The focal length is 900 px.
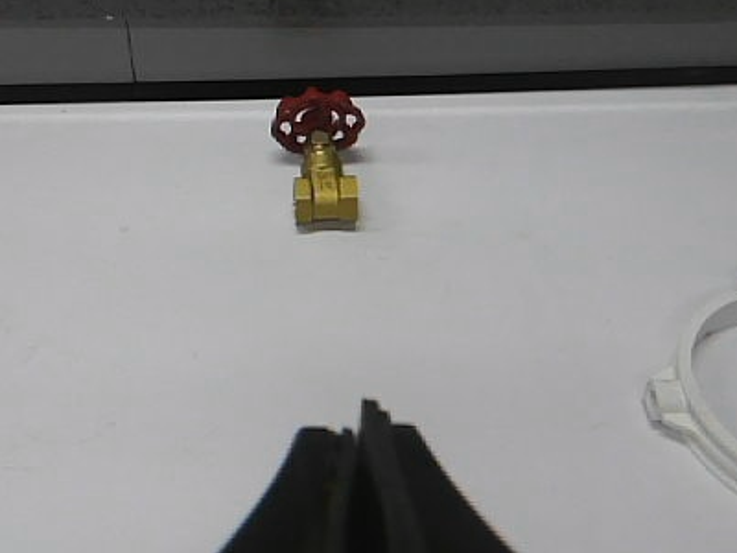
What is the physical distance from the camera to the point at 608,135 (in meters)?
0.551

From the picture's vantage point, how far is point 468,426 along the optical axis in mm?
397

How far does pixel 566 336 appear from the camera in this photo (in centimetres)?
43.8

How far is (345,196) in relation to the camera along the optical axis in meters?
0.471

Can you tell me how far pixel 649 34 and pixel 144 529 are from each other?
1.386 feet

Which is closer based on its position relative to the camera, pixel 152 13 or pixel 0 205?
pixel 0 205

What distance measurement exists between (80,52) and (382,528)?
49.6 centimetres

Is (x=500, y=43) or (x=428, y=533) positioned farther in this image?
(x=500, y=43)

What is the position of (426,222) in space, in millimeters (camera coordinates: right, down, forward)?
(32, -30, 491)

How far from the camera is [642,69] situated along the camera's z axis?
1.942 feet

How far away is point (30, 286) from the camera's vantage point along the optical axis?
1.450 ft

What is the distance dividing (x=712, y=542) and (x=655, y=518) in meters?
0.023

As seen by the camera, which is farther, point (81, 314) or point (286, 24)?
point (286, 24)

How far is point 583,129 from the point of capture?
0.555m

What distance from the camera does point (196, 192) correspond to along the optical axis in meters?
0.499

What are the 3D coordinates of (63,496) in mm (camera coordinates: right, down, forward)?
(-122, 88, 362)

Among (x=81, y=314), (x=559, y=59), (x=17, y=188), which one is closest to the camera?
(x=81, y=314)

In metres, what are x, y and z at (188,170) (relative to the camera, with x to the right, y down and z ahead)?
(-0.102, -0.060, 0.513)

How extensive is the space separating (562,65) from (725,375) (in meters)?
0.242

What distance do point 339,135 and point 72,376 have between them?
204mm

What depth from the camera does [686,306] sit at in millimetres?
455

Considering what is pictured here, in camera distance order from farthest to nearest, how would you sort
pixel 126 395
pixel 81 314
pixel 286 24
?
1. pixel 286 24
2. pixel 81 314
3. pixel 126 395

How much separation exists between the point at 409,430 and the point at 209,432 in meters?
0.276
